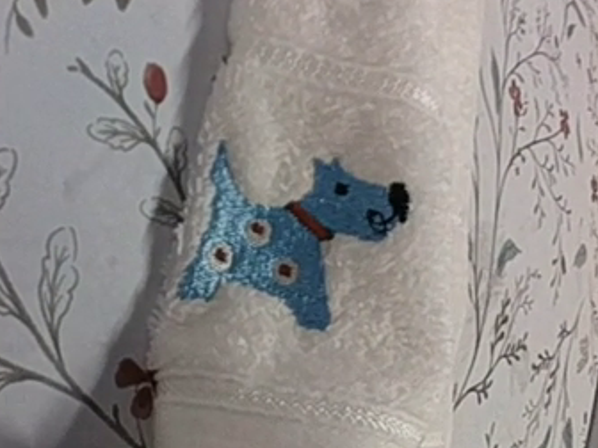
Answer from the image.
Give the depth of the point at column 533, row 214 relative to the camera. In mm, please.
259

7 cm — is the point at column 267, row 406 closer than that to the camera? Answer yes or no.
no

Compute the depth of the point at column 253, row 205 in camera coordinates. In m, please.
0.115

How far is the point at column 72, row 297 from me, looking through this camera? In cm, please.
9.9

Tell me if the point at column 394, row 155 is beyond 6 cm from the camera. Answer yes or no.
yes

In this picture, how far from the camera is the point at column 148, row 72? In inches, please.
4.5

